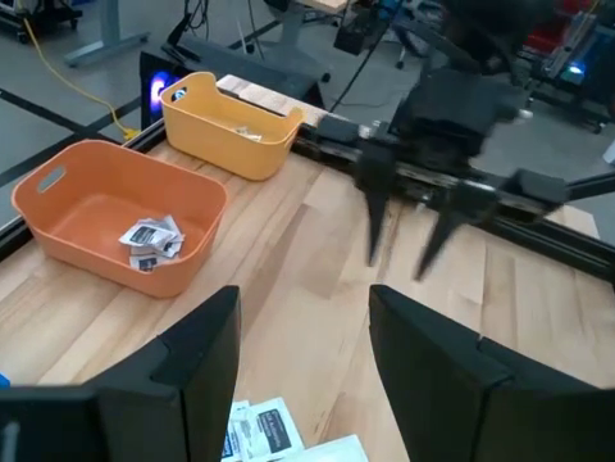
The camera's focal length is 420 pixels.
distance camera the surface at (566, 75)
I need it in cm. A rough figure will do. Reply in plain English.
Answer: The surface at (566, 75) appears at a camera distance of 345 cm.
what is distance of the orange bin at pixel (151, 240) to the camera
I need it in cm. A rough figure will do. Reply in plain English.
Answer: Along the camera's viewing axis, the orange bin at pixel (151, 240) is 47 cm out.
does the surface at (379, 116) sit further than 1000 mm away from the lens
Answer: Yep.
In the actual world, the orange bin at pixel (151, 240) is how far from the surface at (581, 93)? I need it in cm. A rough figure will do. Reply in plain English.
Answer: The actual distance between the orange bin at pixel (151, 240) and the surface at (581, 93) is close to 390 cm.
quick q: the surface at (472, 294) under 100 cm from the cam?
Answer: Yep.
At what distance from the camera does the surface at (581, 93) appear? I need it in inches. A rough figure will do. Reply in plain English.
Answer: The camera is separated from the surface at (581, 93) by 135 in.
